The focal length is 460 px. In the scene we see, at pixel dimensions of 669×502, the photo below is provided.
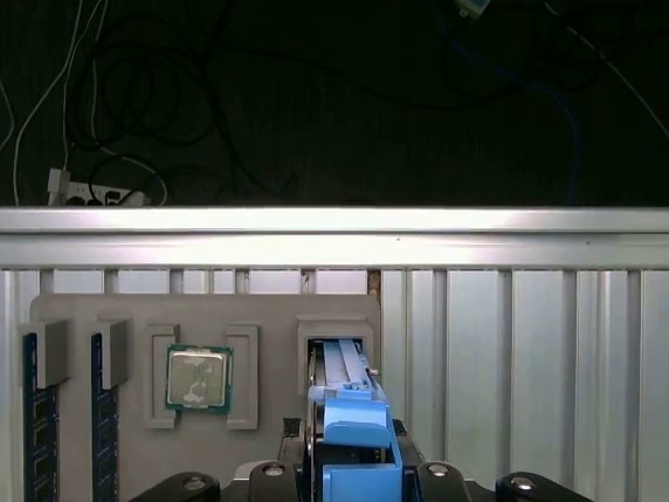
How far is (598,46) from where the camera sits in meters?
1.15

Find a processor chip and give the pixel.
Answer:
(200, 378)

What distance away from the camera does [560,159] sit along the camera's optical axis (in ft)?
3.77

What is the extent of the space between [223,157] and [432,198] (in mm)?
514

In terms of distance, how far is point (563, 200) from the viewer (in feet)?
3.78

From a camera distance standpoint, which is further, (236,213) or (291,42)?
(291,42)

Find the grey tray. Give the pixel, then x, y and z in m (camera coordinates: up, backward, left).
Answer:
(263, 313), at (-0.036, -0.269, 0.041)

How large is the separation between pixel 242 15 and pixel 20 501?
3.636 ft

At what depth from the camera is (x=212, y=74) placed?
1112 millimetres

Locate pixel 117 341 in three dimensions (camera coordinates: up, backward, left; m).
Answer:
(-0.050, -0.252, 0.121)

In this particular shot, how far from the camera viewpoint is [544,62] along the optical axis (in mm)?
1144

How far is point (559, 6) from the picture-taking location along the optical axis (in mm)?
1142

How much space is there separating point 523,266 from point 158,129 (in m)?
1.03

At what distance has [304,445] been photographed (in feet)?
0.43

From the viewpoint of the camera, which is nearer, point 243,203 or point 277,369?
point 277,369

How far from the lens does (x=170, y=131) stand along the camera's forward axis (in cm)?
111.0

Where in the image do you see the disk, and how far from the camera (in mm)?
[346,380], 171 mm

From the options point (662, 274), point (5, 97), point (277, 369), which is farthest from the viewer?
point (5, 97)

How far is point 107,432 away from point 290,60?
1.03m

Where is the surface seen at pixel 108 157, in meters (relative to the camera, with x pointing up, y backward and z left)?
(0.227, -1.105, 0.549)
